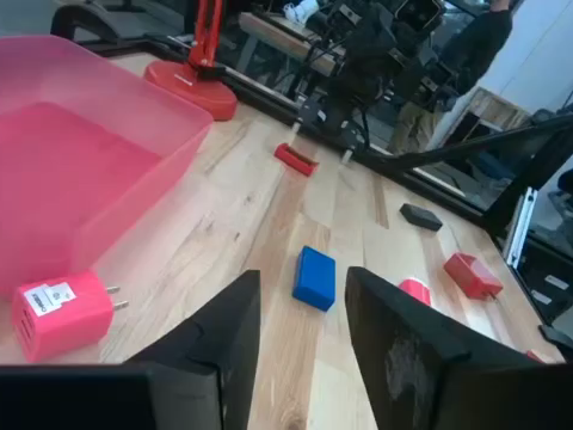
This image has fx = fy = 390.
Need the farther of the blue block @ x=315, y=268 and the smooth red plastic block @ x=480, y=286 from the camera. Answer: the smooth red plastic block
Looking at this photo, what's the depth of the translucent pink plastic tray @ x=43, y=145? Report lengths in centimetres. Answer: around 35.2 cm
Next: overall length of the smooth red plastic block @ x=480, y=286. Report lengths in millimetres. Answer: around 66 mm
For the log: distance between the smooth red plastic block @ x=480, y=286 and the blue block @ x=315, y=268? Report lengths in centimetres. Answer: around 25.5 cm
